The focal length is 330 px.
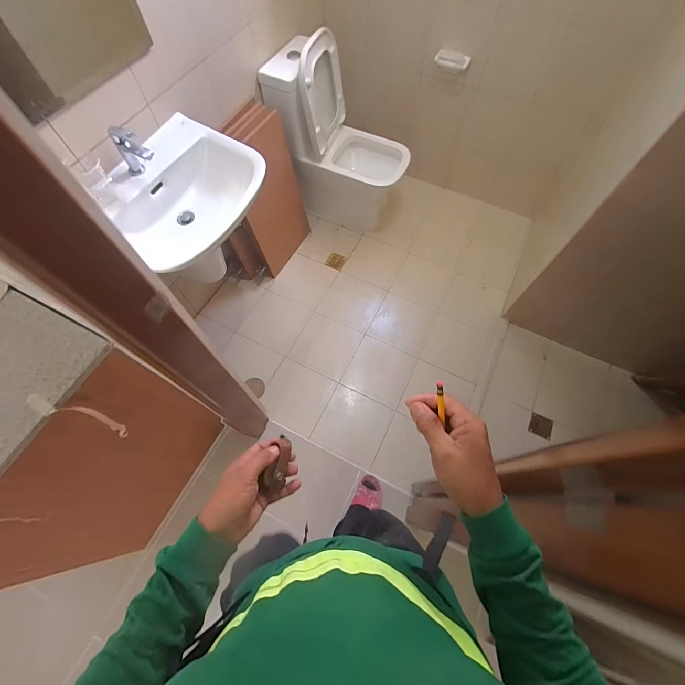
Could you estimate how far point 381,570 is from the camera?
0.35 metres

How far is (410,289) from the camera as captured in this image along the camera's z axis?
1.80m

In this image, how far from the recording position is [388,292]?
5.863 feet

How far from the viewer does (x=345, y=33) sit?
1632 millimetres

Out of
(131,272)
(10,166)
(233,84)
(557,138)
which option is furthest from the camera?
(557,138)

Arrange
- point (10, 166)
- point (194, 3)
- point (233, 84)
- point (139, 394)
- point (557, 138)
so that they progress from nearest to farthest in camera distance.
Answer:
point (10, 166) < point (139, 394) < point (194, 3) < point (233, 84) < point (557, 138)

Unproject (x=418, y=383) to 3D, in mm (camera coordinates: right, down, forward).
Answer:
(366, 199, 1591)

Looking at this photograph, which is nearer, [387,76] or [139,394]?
[139,394]

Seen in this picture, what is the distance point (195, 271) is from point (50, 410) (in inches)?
31.76

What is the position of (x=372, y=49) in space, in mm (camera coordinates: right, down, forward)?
(152, -1475, 1659)

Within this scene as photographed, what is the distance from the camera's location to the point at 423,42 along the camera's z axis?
1.57 meters

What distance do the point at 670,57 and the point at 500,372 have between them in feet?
4.27

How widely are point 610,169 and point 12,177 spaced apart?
1.99 meters

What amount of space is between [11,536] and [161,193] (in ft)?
3.21

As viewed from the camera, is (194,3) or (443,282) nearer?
(194,3)

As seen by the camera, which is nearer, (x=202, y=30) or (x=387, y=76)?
(x=202, y=30)

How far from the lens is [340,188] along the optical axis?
6.373 feet

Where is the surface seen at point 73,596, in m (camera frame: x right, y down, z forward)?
(-1.234, 1.167, 1.513)

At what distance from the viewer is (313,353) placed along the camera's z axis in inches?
65.00

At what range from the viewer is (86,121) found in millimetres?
891

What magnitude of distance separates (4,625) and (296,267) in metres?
1.96

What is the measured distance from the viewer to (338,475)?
1395 millimetres

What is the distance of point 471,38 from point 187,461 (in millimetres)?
2167
